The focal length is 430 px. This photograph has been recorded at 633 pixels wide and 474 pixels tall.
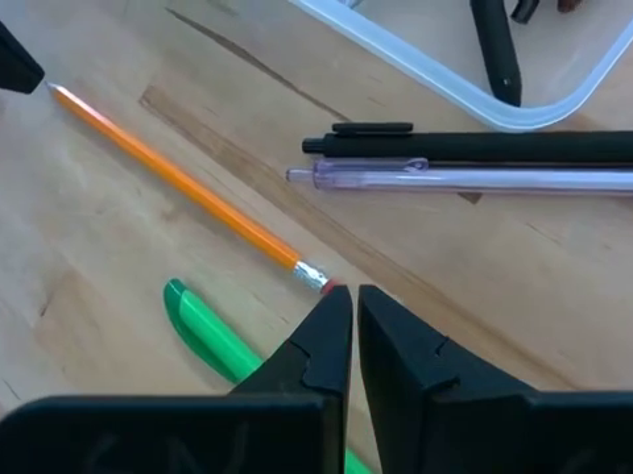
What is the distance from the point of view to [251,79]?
0.594 ft

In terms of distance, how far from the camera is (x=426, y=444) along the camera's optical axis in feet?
0.202

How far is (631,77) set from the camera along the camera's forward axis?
13.3 cm

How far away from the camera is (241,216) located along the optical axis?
17.9 cm

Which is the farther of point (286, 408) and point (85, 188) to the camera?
point (85, 188)

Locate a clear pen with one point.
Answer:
(521, 178)

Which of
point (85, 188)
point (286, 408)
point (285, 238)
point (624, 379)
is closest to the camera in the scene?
point (286, 408)

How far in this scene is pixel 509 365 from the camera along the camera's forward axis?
143mm

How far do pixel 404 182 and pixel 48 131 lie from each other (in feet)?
0.615

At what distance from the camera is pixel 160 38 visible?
0.653 ft

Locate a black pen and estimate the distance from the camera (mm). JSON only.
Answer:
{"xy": [534, 142], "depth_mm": 138}

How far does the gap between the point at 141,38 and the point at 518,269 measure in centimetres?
19.3

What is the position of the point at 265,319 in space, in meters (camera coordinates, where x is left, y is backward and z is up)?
(0.021, -0.175, -0.034)

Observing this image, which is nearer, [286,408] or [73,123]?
[286,408]

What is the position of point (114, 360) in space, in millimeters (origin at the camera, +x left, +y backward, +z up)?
(95, -202, -58)

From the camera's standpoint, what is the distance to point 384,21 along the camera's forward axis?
0.160 meters

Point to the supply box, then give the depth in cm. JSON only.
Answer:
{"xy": [480, 91], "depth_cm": 14.7}

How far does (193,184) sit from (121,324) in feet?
0.247

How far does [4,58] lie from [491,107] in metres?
0.218

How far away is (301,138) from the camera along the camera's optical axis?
0.172 m
